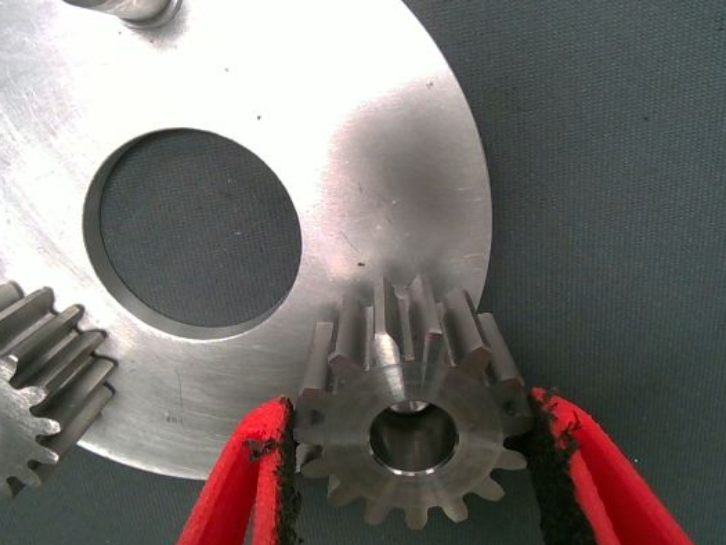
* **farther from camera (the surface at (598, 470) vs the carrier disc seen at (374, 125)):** the carrier disc seen at (374, 125)
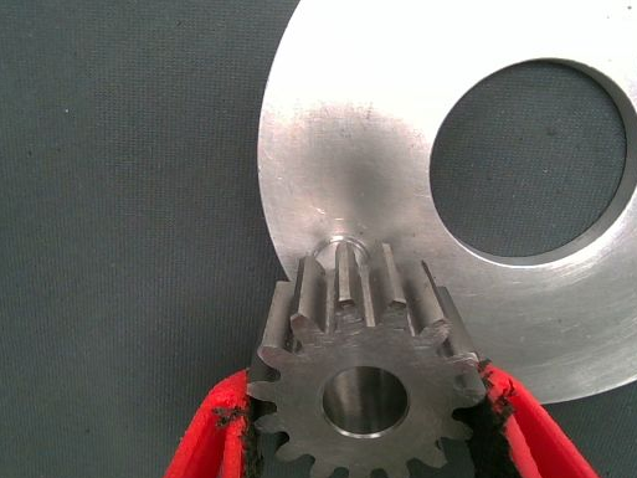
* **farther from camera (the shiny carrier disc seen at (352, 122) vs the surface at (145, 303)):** the surface at (145, 303)
